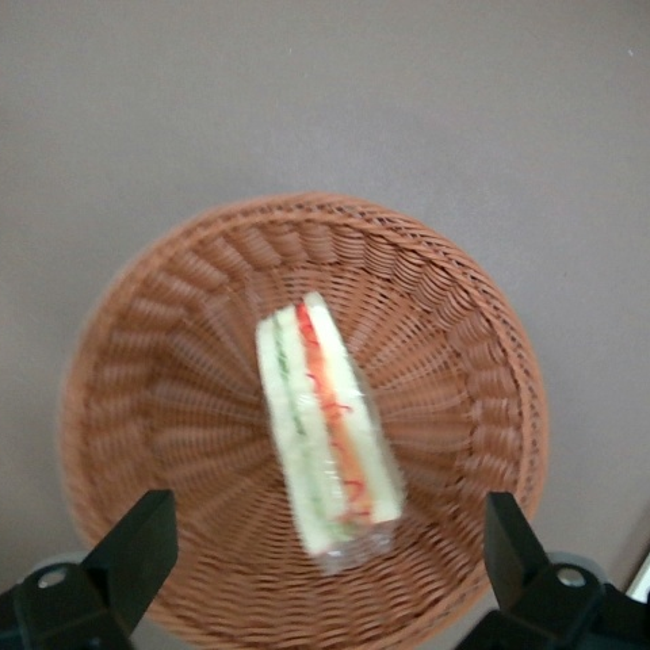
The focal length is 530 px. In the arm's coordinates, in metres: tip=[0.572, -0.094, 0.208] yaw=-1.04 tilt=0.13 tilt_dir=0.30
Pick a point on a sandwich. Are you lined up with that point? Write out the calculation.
Sandwich: pixel (322, 421)
Going straight down, the gripper lands at: (342, 430)
Offset right in the image: about -0.010 m
Offset up in the image: about 0.003 m
Image right, in the arm's axes = (cos(yaw), sin(yaw)) = (cos(-1.04), sin(-1.04)) = (0.506, -0.862)
Image up, in the arm's axes = (-sin(yaw), cos(yaw)) = (0.862, 0.506)
Move = offset right * image right + offset up * image up = -0.010 * (0.506, -0.862) + 0.003 * (0.862, 0.506) = (-0.002, 0.010) m
New position = tip + move = (0.572, -0.094) + (-0.002, 0.010) = (0.570, -0.084) m
Length of the move = sqrt((-0.002)^2 + 0.010^2) = 0.010 m
Lined up (within 0.02 m)? 0.010 < 0.02, so yes
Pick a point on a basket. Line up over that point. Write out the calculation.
Basket: pixel (182, 393)
Going straight down, the gripper lands at: (342, 430)
Offset right in the image: about -0.110 m
Offset up in the image: about 0.006 m
Image right, in the arm's axes = (cos(yaw), sin(yaw)) = (cos(-1.04), sin(-1.04)) = (0.506, -0.862)
Image up, in the arm's axes = (-sin(yaw), cos(yaw)) = (0.862, 0.506)
Move = offset right * image right + offset up * image up = -0.110 * (0.506, -0.862) + 0.006 * (0.862, 0.506) = (-0.050, 0.098) m
New position = tip + move = (0.572, -0.094) + (-0.050, 0.098) = (0.522, 0.004) m
Length of the move = sqrt((-0.050)^2 + 0.098^2) = 0.110 m
Lined up before the move (within 0.02 m)? 0.110 >= 0.02, so no
